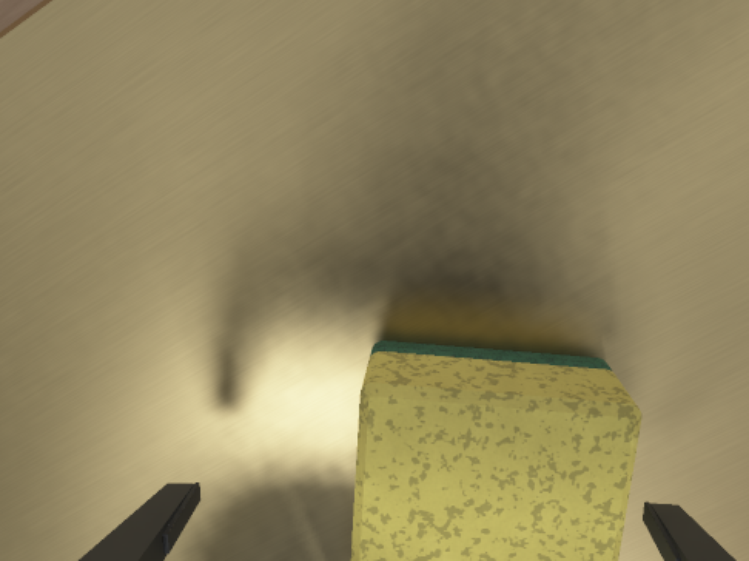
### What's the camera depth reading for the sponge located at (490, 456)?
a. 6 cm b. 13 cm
b

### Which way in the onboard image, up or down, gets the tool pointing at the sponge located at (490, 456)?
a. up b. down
a

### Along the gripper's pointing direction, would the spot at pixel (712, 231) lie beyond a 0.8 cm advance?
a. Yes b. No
a

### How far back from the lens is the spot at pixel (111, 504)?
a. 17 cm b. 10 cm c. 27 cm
a

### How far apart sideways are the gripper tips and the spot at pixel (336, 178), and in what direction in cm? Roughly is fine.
Left by 2 cm

